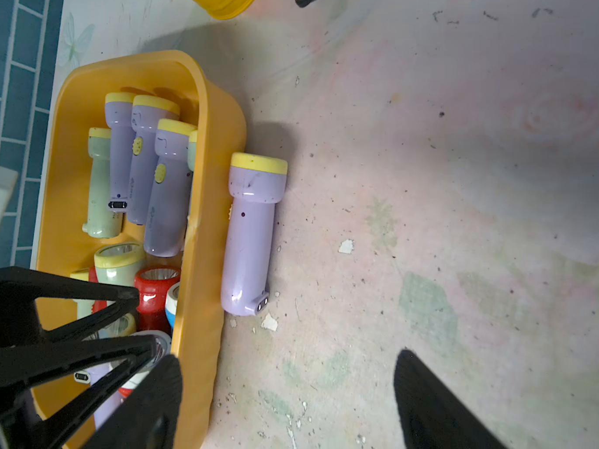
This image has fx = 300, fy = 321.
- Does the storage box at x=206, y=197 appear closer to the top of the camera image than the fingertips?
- Yes.
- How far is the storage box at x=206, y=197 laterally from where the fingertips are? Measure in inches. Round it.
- Taken left-right from the claw, the storage box at x=206, y=197 is located 2 in to the left.
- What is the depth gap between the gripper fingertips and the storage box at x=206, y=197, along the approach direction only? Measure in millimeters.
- The fingertips would draw level with the storage box at x=206, y=197 after a forward move of 127 mm.
